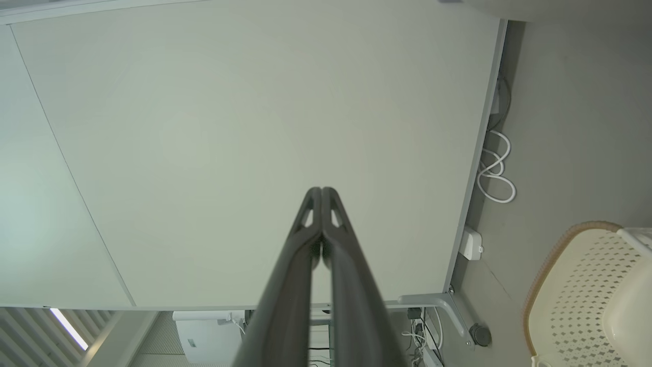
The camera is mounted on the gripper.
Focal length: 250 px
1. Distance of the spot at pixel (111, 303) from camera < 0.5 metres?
No
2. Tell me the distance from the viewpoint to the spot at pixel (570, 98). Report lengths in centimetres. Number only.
47.9
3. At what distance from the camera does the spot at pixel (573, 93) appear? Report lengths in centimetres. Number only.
47.2
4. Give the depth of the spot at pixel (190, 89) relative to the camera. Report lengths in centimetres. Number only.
59.9
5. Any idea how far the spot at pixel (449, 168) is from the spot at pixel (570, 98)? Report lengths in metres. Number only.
0.298
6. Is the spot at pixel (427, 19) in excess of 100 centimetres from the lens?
No
